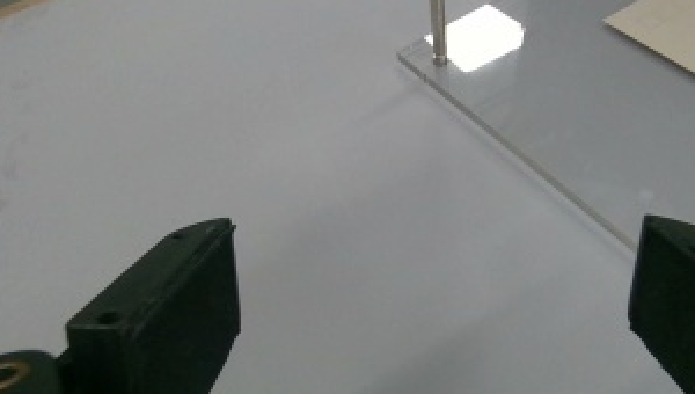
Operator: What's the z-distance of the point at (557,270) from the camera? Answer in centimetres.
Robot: The depth is 15.5 centimetres.
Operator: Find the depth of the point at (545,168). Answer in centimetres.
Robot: Maybe 18.1 centimetres.
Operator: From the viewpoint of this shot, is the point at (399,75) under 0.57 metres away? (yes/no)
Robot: yes
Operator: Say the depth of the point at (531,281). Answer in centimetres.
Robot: 15.5 centimetres, roughly.
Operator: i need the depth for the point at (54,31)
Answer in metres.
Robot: About 0.320 metres.
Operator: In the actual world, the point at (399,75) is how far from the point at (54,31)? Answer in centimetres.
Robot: Looks like 22.5 centimetres.
